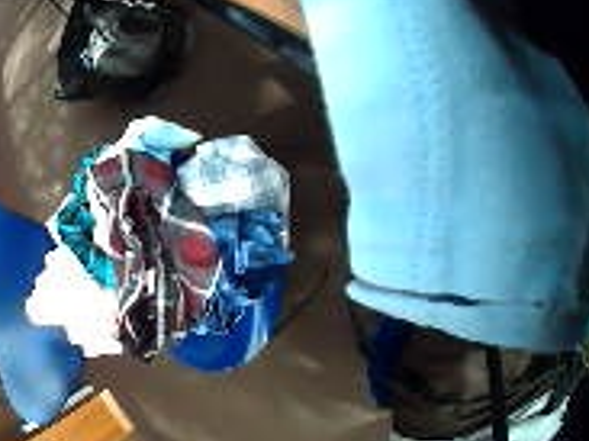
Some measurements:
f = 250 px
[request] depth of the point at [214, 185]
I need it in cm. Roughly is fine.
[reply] 31
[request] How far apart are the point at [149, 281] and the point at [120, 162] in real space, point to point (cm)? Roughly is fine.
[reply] 18
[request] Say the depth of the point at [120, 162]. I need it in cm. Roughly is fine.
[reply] 28
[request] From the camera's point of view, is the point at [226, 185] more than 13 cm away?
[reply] yes
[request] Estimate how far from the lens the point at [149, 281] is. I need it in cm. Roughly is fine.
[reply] 31
